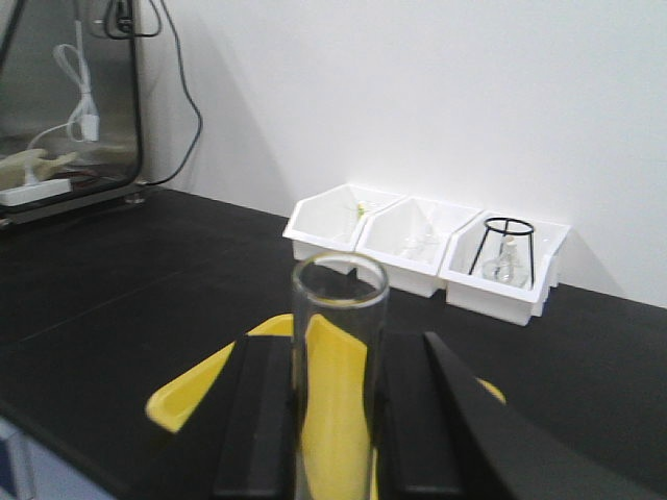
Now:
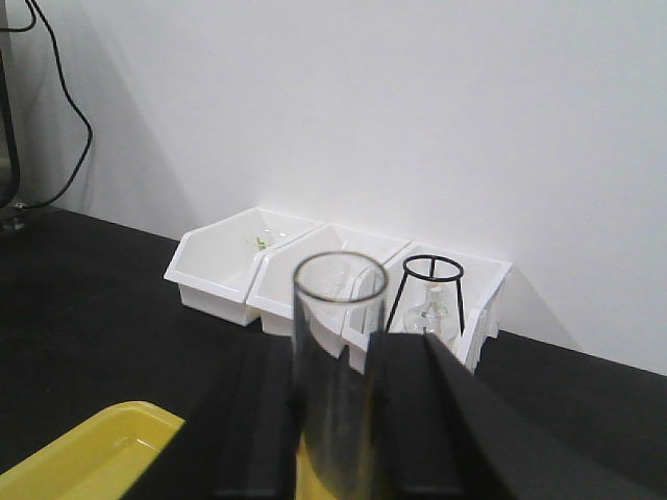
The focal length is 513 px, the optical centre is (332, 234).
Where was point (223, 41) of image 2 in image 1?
[326, 45]
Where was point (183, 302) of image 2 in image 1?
[295, 257]
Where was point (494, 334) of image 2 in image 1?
[555, 285]
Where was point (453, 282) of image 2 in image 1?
[527, 237]
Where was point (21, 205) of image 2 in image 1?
[144, 182]
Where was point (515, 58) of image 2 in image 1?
[578, 59]
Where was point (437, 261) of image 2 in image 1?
[510, 223]
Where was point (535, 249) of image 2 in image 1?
[591, 214]
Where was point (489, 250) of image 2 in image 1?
[551, 216]
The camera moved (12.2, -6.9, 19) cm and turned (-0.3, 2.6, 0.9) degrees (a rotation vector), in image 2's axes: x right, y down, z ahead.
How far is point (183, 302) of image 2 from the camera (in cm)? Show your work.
In image 1: (295, 257)
Lens distortion: small
With the camera's turn undone = (295, 257) rotated by (0.3, -2.6, -0.9) degrees = (272, 255)
Shift in x = 272 - 183 = 89 px
Pixels from centre = 272 - 332 = -60 px
Depth = (focal length * move right - pixels from centre * move ahead) / shift = (513 * 12.2 - (-60) * 19) / 89 = (6258.6 - (-1140)) / 89 = 7398.6 / 89 = 83.1 cm
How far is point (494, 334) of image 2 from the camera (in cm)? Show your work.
In image 1: (555, 285)
Lens distortion: small
With the camera's turn undone = (555, 285) rotated by (0.3, -2.6, -0.9) degrees = (528, 278)
Shift in y = 278 - 334 = -56 px
Pixels from centre = 278 - 234 = 44 px
Depth = (focal length * move down - pixels from centre * move ahead) / shift = (513 * (-6.9) - 44 * 19) / (-56) = (-3539.7 - 836) / (-56) = -4375.7 / (-56) = 78.1 cm
